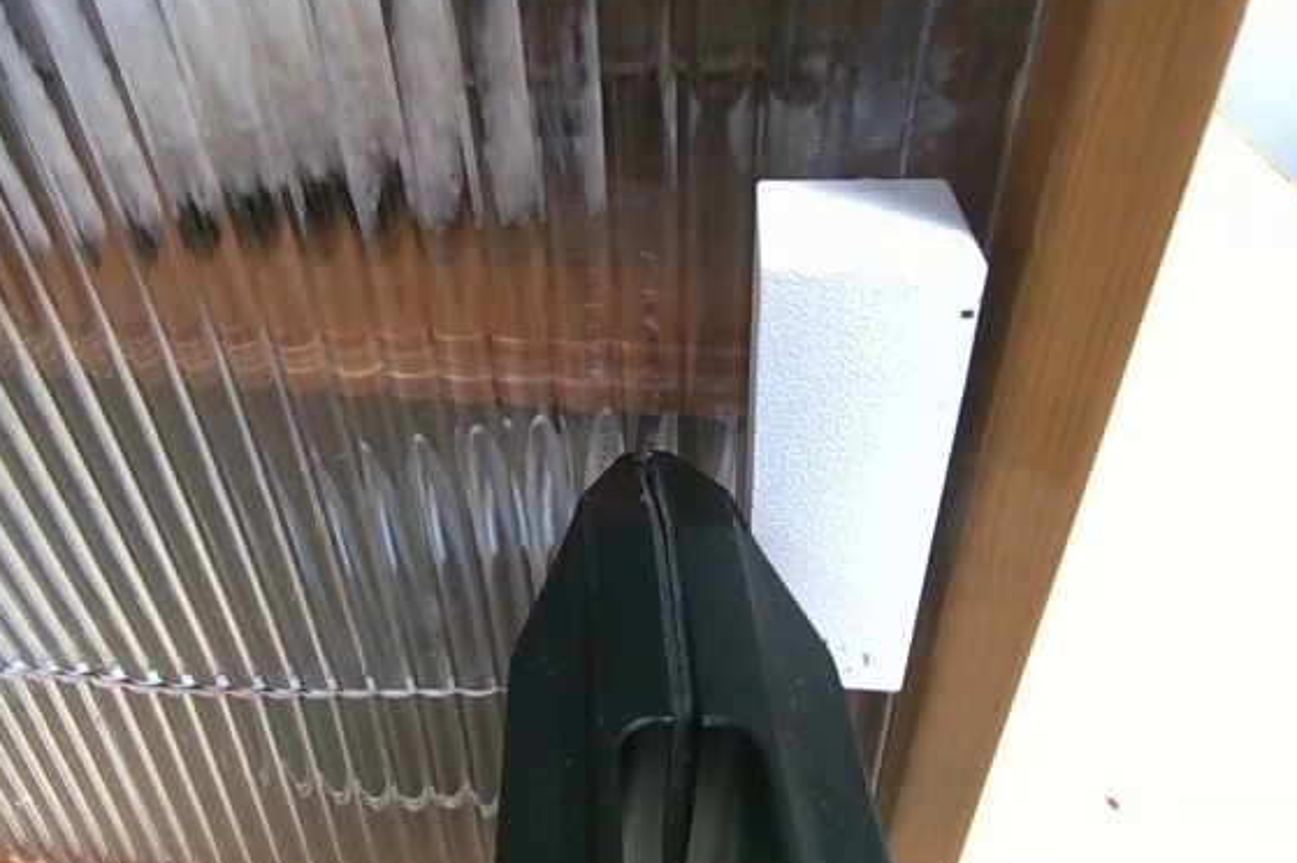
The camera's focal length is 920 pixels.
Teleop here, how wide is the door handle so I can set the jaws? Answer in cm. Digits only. 1.9
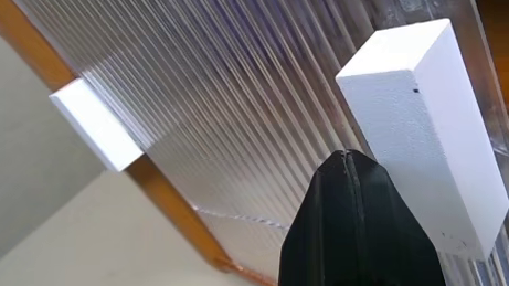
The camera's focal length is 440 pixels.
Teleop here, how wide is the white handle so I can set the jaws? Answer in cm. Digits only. 2.4
